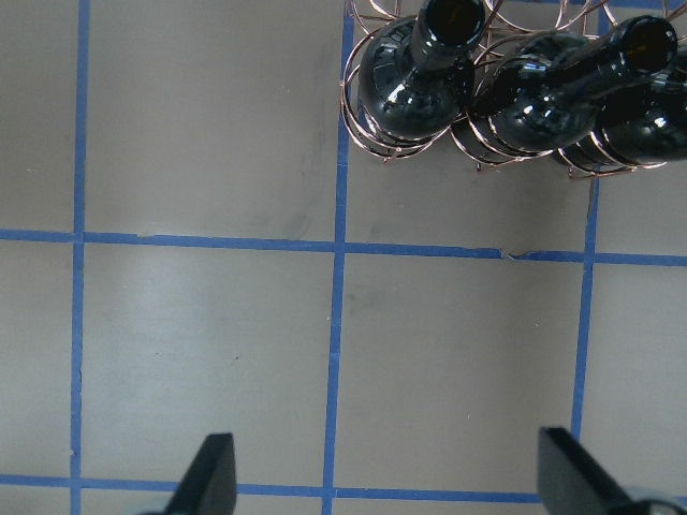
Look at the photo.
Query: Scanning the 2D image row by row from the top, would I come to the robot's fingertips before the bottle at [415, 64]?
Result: no
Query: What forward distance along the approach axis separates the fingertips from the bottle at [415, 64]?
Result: 11.3 centimeters
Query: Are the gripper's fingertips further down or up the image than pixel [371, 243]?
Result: down
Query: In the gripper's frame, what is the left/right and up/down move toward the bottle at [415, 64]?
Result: 2.4 centimeters to the right; 15.0 centimeters up
